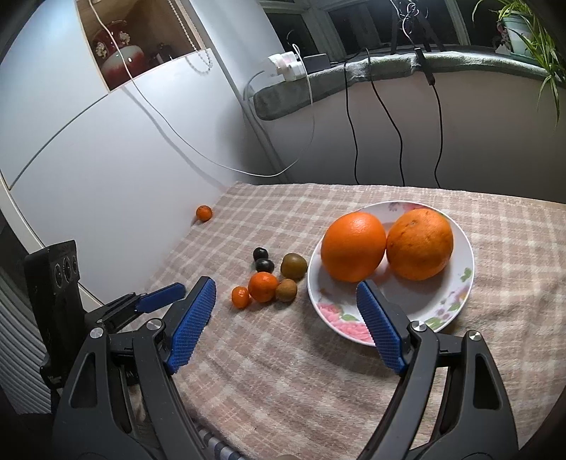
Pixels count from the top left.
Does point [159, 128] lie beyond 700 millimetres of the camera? Nope
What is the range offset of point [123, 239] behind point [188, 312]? Point [123, 239] is 296 millimetres farther back.
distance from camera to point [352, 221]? 205 millimetres.
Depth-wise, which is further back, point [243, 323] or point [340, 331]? Farther: point [243, 323]
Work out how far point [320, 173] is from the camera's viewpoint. Looks like 580 millimetres.
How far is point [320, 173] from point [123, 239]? Approximately 520 millimetres.
